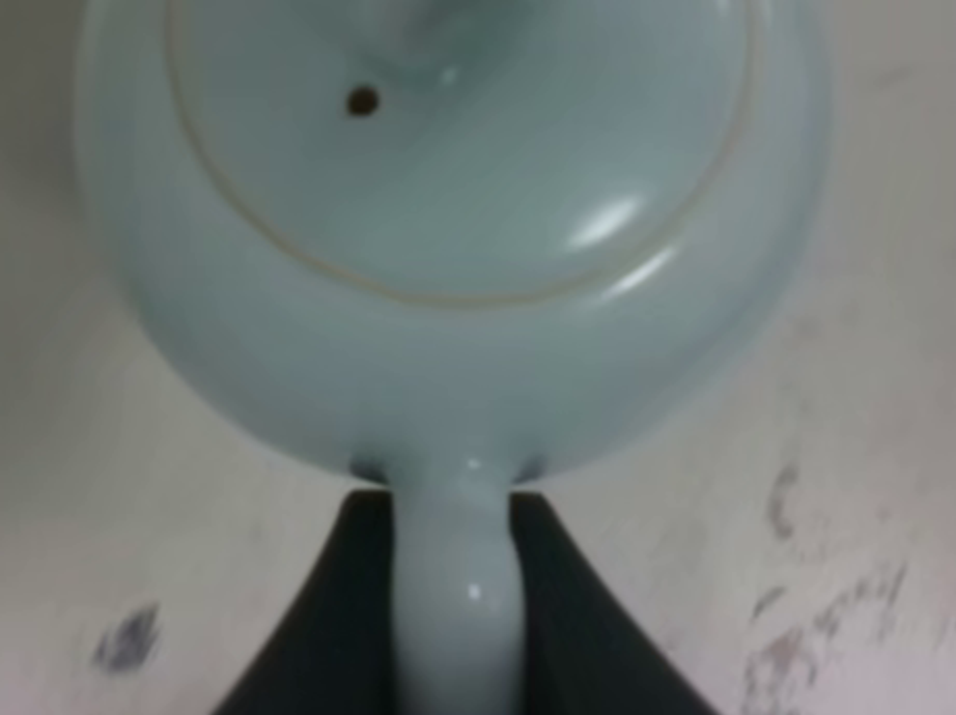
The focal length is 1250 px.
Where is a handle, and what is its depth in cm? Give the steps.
Location: (446, 664)
Endpoints: (392, 591), (521, 589)
Size in the image = sqrt((521 - 392)^2 + (591 - 589)^2) = 129 px
True size ≈ 1.0 cm
Depth = focal length * true size / size in the image = 1250 * 1.0 / 129 = 9.7 cm
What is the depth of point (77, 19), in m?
0.241
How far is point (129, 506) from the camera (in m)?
0.232
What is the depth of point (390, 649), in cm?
9.2
